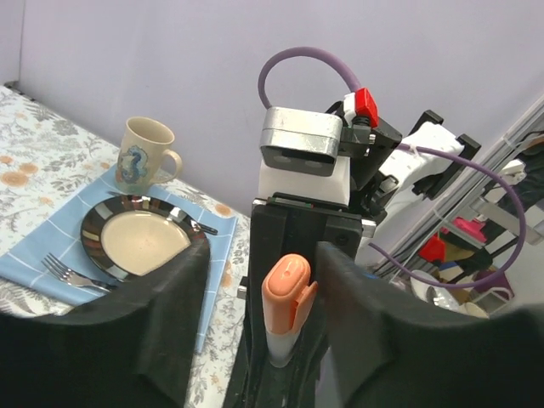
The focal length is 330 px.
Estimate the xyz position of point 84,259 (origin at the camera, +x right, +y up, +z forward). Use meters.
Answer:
(-0.281, -0.082, 0.515)

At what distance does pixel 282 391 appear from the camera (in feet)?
0.648

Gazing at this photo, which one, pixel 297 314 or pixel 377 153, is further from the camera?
pixel 377 153

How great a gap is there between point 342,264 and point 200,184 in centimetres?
77.9

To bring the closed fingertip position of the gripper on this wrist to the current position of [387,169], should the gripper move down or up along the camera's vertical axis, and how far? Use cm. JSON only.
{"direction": "up", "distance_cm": 6.0}

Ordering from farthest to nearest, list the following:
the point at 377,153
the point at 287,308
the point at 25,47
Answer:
the point at 25,47 → the point at 377,153 → the point at 287,308

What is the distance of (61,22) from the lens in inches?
28.54

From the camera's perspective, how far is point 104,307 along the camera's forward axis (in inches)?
2.92

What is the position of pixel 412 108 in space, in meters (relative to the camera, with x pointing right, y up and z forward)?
(0.309, 0.207, 0.694)

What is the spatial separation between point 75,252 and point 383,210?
1.504ft

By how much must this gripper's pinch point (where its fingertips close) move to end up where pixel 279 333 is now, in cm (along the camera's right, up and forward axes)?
(0.8, -4.2, 0.8)

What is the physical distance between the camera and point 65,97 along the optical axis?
807 millimetres

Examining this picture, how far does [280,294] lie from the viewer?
0.131m

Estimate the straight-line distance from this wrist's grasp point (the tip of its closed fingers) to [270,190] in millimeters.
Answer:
77

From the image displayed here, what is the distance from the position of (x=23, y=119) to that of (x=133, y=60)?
10.39 inches

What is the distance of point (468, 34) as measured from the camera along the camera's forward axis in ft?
2.021

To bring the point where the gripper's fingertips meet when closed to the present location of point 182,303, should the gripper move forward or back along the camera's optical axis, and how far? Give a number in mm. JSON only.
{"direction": "back", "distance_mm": 44}

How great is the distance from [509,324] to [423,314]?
1.27 inches

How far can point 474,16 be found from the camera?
1.973 feet

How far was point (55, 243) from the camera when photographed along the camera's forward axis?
508 mm

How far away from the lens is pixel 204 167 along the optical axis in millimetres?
836

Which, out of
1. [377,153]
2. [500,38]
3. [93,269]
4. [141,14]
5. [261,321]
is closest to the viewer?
[261,321]

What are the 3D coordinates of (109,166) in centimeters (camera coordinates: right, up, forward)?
(-33.9, 8.9, 72.1)

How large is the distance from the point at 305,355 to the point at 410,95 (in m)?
0.646

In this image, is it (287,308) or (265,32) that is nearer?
(287,308)

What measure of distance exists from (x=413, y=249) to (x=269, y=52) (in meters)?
0.576

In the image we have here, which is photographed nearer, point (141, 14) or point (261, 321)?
point (261, 321)
